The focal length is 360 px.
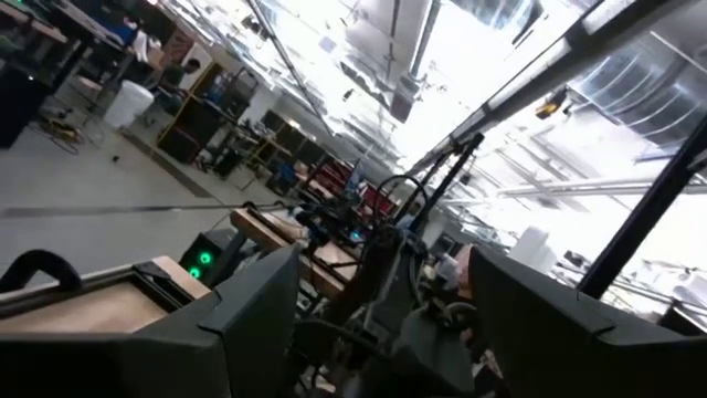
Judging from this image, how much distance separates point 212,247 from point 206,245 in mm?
60

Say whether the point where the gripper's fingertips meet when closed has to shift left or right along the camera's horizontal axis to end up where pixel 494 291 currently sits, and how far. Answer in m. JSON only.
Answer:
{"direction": "right", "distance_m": 0.024}

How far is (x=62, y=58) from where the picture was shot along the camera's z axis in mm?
3322

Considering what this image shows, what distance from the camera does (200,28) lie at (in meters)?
5.12

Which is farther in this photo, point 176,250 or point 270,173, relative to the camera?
point 270,173

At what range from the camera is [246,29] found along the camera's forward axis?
5157 millimetres

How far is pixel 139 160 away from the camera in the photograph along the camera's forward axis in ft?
13.91

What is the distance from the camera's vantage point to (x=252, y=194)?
17.766 feet

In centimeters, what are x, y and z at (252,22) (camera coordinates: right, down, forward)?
(-150.0, -260.3, 516.6)

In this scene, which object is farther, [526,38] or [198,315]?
[526,38]

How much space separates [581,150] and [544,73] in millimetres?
2087

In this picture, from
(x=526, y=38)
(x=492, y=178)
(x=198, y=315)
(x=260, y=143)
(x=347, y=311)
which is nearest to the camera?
(x=198, y=315)

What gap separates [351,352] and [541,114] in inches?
133.81

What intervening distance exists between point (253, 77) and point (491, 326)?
5.75 meters

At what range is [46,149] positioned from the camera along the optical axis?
117.58 inches

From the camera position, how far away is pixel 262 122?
5.38 metres

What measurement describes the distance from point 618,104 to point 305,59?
13.598 ft

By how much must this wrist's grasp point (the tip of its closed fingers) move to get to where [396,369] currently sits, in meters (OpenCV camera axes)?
(0.018, 0.096, 0.136)

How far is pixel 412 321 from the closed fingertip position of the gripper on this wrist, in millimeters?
175

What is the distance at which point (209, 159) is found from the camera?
533.5 cm

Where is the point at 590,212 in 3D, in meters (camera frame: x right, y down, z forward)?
(2.883, 0.133, 4.359)

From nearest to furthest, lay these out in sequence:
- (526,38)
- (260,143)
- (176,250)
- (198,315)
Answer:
(198,315), (526,38), (176,250), (260,143)

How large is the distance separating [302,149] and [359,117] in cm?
98.5

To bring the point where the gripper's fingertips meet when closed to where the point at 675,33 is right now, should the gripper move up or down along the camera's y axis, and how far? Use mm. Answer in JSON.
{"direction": "up", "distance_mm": 854}

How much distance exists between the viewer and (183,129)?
5102mm

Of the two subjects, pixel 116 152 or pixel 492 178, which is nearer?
pixel 116 152

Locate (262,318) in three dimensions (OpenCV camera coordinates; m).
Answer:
(-0.019, 0.024, 0.073)
